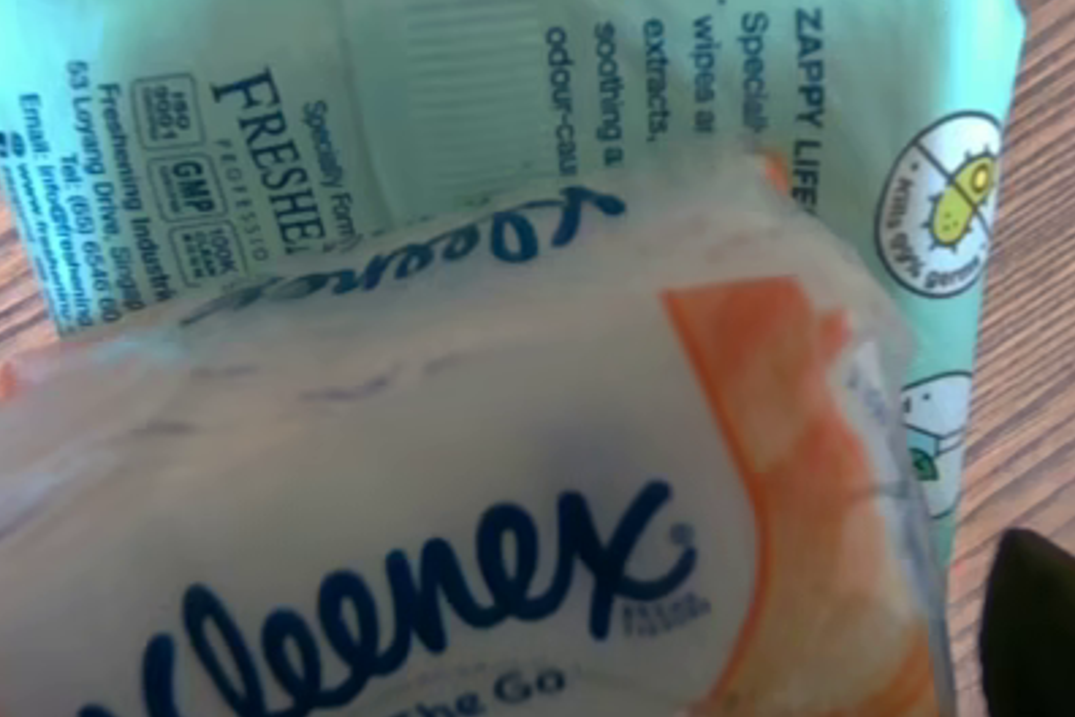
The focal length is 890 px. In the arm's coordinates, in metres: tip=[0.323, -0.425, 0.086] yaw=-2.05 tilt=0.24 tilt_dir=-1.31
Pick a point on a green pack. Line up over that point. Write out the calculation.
Green pack: pixel (289, 44)
Spot straight below the gripper: (500, 308)
Gap right in the picture ≈ -0.034 m
Gap up in the picture ≈ 0.053 m
Picture right, in the arm's axes = (cos(yaw), sin(yaw)) = (cos(-2.05), sin(-2.05)) = (-0.461, -0.887)
Picture up, in the arm's axes = (-sin(yaw), cos(yaw)) = (0.887, -0.461)
Move = gap right × picture right + gap up × picture up = -0.034 × (-0.461, -0.887) + 0.053 × (0.887, -0.461) = (0.063, 0.006) m
Target = tip + move = (0.323, -0.425) + (0.063, 0.006) = (0.386, -0.419) m
Distance to move = √(0.063² + 0.006²) = 0.063 m
Lined up before moving (within 0.02 m)? 0.063 ≥ 0.02, so no
